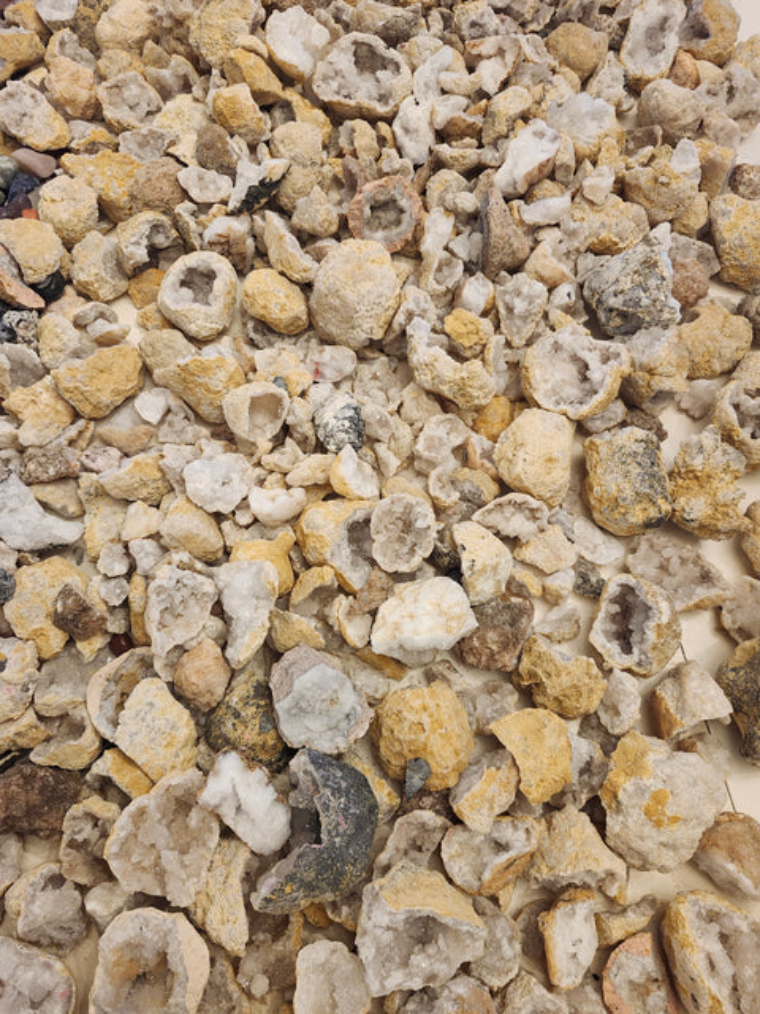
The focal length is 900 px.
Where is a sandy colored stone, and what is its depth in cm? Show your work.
Location: (657, 802)
Opposite edges: (654, 739), (662, 870)
Size in pixels = sqrt((662 - 654)^2 + (870 - 739)^2) = 131 px
Real size: about 6.0 cm
Depth = focal length * real size / size in pixels = 900 * 6.0 / 131 = 41.2 cm
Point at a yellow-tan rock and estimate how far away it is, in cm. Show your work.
Location: (423, 732)
Opposite edges: (385, 697), (464, 767)
Size in pixels = sqrt((464 - 385)^2 + (767 - 697)^2) = 106 px
Real size: about 4.8 cm
Depth = focal length * real size / size in pixels = 900 * 4.8 / 106 = 40.8 cm
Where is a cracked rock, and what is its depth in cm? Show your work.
Location: (333, 840)
Opposite edges: (298, 910), (347, 766)
Size in pixels = sqrt((347 - 298)^2 + (910 - 766)^2) = 152 px
Real size: about 6.5 cm
Depth = focal length * real size / size in pixels = 900 * 6.5 / 152 = 38.5 cm
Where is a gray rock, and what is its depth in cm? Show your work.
Location: (634, 290)
Opposite edges: (599, 322), (668, 257)
Size in pixels = sqrt((668 - 599)^2 + (322 - 257)^2) = 95 px
Real size: about 5.4 cm
Depth = focal length * real size / size in pixels = 900 * 5.4 / 95 = 51.2 cm
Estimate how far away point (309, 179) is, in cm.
54.6
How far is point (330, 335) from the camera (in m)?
0.513
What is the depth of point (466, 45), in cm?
59.8
